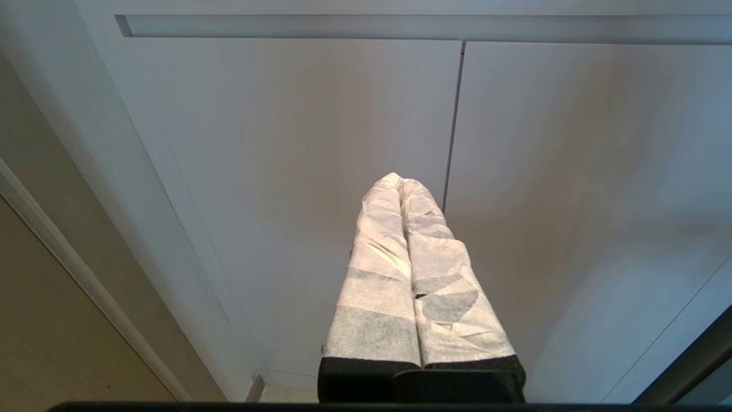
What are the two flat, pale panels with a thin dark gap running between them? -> They look like a pair of cabinet doors.
Give me the range from the camera to the spot at column 390, row 135. [inches] -> 20
What's the z-distance of the spot at column 474, row 114 from the camera? [inches] -> 19
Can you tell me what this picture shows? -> A gripper with two closed fingers wrapped in pale tape is pointed at plain white panels that look like cabinet doors.
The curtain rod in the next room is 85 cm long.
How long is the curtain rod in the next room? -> The curtain rod is 85 cm long.
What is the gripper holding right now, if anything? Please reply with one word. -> Nothing
Is the cabinet doors at pixel column 285, row 171 further away from the camera than the spot at column 478, row 35? Yes or no? -> yes
